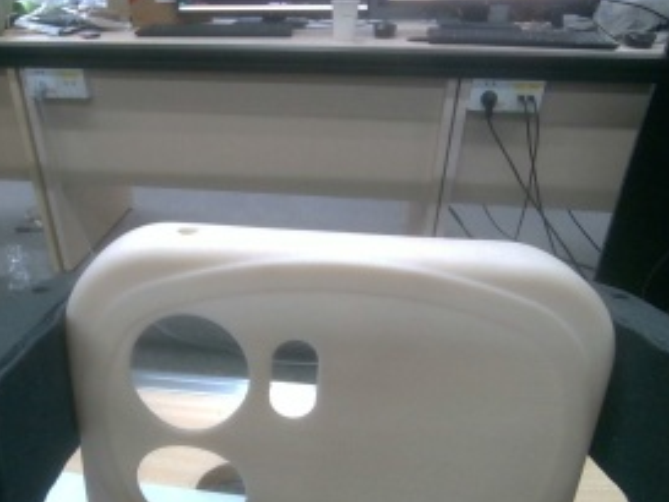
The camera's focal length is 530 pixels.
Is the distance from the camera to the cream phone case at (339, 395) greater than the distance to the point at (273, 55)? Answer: no
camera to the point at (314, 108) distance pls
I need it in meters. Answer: 1.445 m
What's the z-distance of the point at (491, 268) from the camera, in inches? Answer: 2.9 in
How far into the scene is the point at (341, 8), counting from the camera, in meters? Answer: 1.425 m
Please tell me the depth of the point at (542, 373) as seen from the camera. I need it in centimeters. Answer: 7.7 cm
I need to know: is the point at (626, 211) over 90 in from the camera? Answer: no
